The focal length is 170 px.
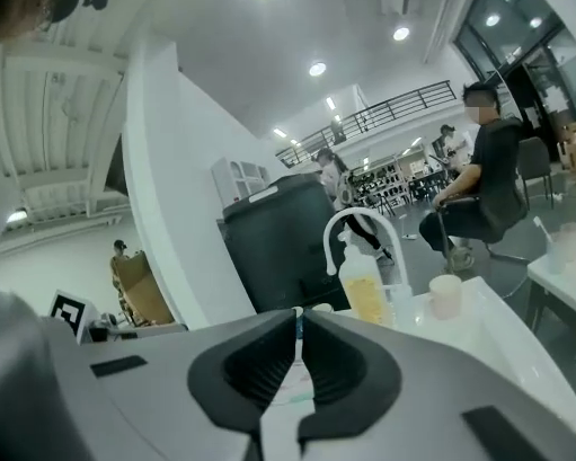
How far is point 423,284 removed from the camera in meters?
1.14

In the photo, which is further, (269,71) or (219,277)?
(269,71)

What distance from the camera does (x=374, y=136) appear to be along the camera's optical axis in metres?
4.81

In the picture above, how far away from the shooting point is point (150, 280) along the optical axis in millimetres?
1336

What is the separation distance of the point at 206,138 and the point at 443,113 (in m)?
6.63

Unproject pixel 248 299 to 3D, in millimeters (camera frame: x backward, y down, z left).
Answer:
(-783, 329, 192)

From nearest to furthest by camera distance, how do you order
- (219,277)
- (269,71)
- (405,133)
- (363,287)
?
(363,287) → (219,277) → (269,71) → (405,133)

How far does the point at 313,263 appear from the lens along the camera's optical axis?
2.482ft

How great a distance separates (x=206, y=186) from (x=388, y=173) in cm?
542.0

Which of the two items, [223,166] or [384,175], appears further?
[384,175]

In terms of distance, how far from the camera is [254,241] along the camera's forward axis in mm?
789

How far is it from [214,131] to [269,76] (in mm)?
3088

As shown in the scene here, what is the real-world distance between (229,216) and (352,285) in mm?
595

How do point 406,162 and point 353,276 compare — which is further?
point 406,162

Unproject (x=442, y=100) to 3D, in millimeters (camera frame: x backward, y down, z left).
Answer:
(-3331, -4167, -4819)

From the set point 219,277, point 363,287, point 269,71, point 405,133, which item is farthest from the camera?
point 405,133

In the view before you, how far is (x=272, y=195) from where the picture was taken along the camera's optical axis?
2.309 ft

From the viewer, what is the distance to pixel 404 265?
36.0 centimetres

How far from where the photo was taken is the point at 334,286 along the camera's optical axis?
0.75 m

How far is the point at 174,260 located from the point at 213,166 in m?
1.85

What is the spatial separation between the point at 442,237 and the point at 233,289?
4.471 feet

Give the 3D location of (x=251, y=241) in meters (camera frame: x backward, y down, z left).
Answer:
(-0.791, 0.053, 0.169)

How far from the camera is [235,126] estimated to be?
288.0cm
